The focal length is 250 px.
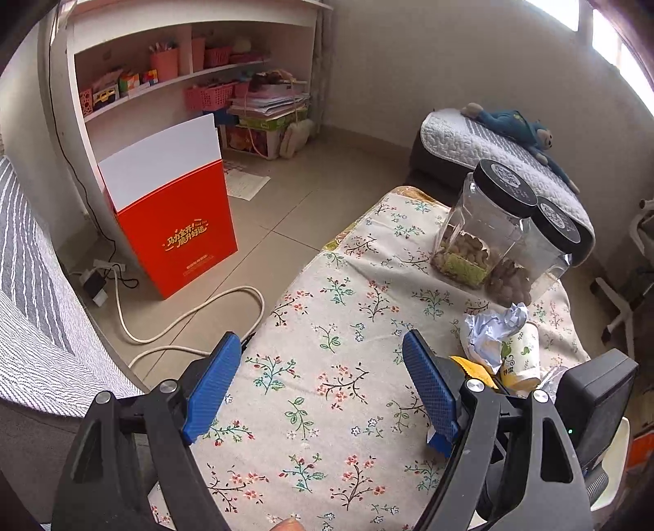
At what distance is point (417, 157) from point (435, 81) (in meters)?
0.635

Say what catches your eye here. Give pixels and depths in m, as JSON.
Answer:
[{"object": "orange box", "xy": [176, 204], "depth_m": 0.444}]

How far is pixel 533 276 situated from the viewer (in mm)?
264

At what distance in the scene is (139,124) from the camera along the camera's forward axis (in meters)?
0.649

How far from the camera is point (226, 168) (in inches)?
38.12

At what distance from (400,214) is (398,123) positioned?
867mm

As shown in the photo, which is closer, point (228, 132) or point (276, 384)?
point (276, 384)

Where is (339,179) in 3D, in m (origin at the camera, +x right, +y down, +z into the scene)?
(0.070, -0.363, 0.966)

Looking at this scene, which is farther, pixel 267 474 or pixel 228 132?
pixel 228 132

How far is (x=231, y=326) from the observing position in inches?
21.27

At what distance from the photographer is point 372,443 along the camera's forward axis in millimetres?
199

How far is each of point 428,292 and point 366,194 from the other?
0.686m

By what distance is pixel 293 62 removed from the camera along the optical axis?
2.808 ft

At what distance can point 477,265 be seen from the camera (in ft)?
0.990

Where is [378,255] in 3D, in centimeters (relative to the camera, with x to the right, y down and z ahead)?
(7.9, -2.1, 34.9)

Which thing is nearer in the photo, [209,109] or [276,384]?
[276,384]

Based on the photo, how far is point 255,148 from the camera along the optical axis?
101.2 cm

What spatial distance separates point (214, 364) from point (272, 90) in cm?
101.9
